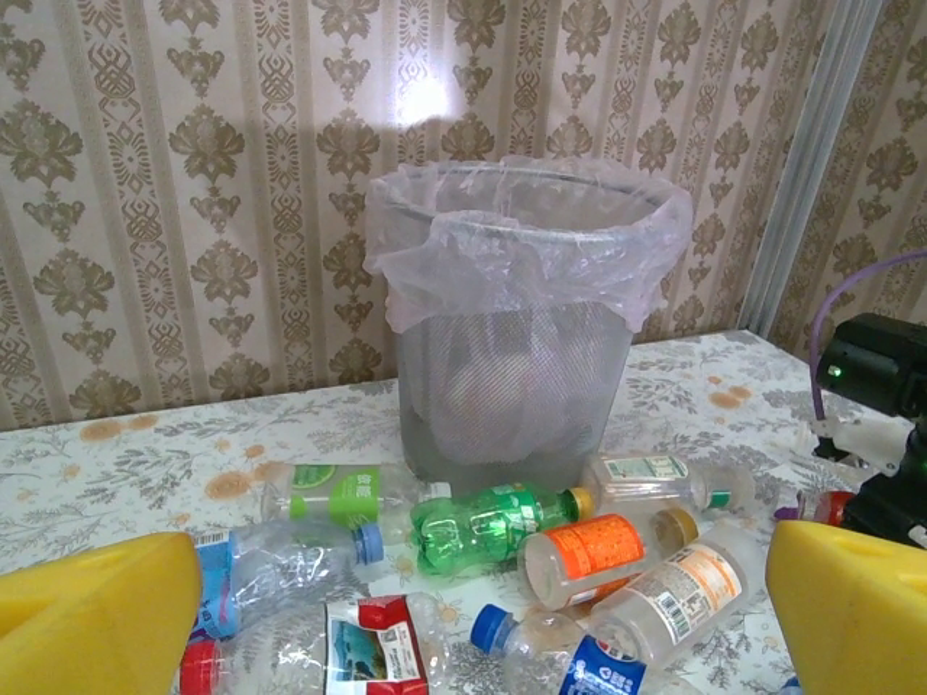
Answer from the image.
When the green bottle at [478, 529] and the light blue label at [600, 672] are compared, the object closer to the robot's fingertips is the light blue label.
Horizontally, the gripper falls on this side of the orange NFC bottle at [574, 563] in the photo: left
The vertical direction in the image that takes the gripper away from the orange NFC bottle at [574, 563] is up.
